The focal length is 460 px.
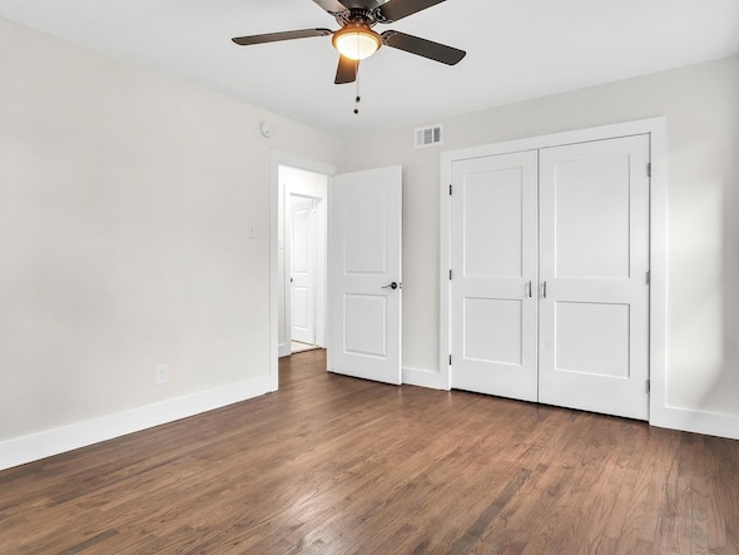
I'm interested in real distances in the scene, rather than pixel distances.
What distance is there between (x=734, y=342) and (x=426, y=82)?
2740 mm

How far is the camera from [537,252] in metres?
3.71

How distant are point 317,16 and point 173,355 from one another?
8.14 feet

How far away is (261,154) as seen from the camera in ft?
13.3

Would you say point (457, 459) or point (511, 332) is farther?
point (511, 332)

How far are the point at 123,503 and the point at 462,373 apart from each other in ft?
9.20

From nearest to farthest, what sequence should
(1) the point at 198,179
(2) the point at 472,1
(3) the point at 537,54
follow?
(2) the point at 472,1, (3) the point at 537,54, (1) the point at 198,179

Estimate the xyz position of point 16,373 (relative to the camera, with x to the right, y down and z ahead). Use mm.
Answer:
(-2004, 549, 2620)

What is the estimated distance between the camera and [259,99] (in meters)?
3.84

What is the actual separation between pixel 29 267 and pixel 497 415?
10.6 ft

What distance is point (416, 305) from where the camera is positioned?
442cm

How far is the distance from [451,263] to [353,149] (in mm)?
1681

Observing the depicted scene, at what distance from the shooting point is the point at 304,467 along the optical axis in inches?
100

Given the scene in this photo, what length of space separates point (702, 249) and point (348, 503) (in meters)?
2.78

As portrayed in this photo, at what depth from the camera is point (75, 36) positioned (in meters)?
2.80

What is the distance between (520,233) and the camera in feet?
12.5

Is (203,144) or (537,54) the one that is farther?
(203,144)

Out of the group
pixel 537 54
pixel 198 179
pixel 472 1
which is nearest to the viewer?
pixel 472 1

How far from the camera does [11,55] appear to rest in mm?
2617

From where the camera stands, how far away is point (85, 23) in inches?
104

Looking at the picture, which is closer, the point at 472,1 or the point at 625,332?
the point at 472,1

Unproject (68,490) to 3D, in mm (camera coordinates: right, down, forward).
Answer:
(-1517, 1073, 2312)

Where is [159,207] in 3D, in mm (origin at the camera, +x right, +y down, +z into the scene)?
(-1509, -504, 3322)
